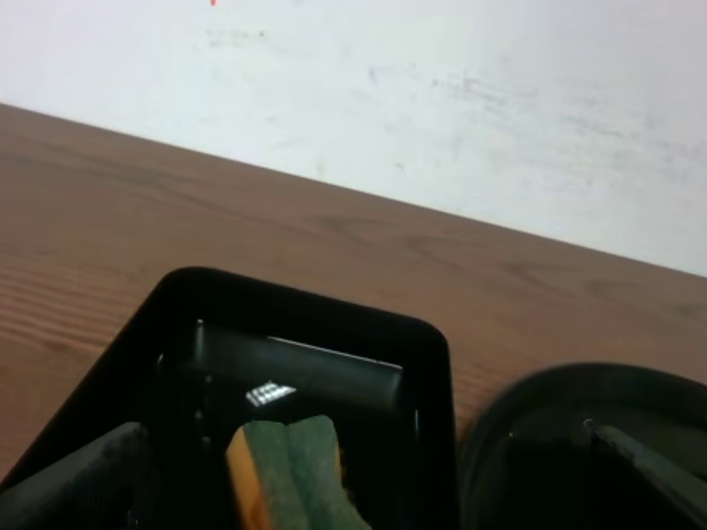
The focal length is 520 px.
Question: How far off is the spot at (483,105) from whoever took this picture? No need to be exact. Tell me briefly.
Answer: Roughly 545 mm.

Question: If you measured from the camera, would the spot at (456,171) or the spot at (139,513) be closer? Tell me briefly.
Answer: Going with the spot at (139,513).

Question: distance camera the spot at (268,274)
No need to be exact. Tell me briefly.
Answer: 425 mm.

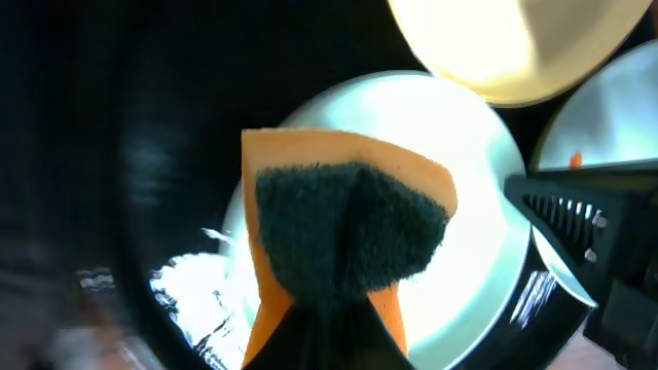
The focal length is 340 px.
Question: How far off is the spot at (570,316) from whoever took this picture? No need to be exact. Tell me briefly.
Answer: Roughly 276 mm.

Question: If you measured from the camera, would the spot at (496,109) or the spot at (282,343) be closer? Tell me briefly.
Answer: Going with the spot at (282,343).

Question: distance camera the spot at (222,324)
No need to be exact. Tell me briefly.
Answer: 176 mm.

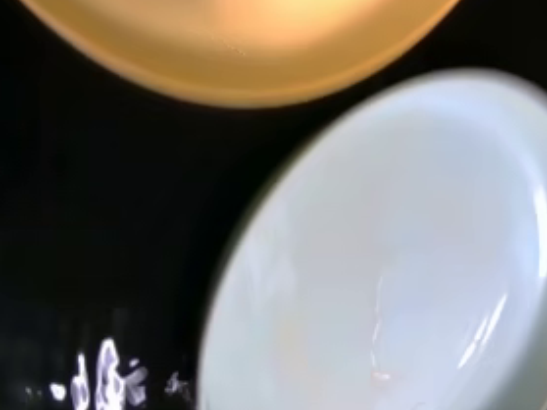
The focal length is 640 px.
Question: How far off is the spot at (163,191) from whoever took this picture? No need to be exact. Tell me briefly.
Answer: Roughly 193 mm.

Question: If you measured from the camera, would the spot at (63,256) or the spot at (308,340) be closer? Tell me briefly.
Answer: Going with the spot at (63,256).

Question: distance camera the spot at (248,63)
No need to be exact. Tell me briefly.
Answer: 183 mm.

